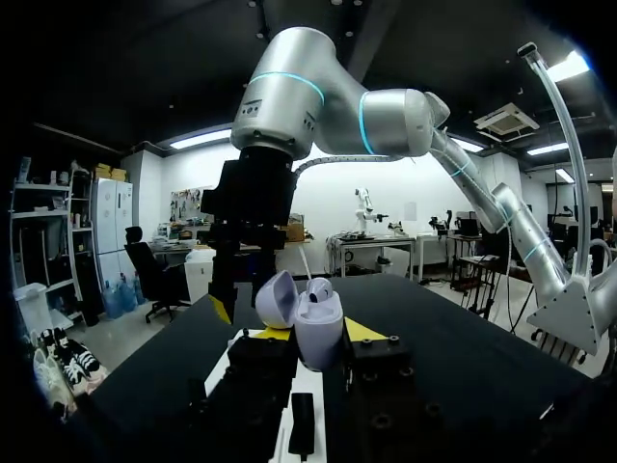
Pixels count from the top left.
Of the spot at x=318, y=214 and the spot at x=451, y=293, which has the smaller depth? Comparing how far the spot at x=318, y=214 and the spot at x=451, y=293 are from the camera, the nearer is the spot at x=451, y=293.
Am I right that the earbud seen at x=321, y=287 is closer to the camera than the case seen at x=319, y=327, or not? (Y/N) N
Less than 56 cm from the camera: is that where the spot at x=329, y=133 is? (Y/N) Y
Does the spot at x=288, y=193 lie beyond 9 cm of the camera? (Y/N) Y
Q: distance between the earbud seen at x=321, y=287 and the case seen at x=319, y=327? The estimated distance from the case seen at x=319, y=327 to the earbud seen at x=321, y=287 is 2.6 cm.
What's the z-distance of the spot at x=388, y=87 from the camera? Seen from the camera, the spot at x=388, y=87 lies at a depth of 243.5 cm.
Find the real distance, not the image one, between the spot at x=318, y=214 and the spot at x=336, y=177. Between the spot at x=318, y=214 and the spot at x=336, y=177, the distance is 65.5 cm.
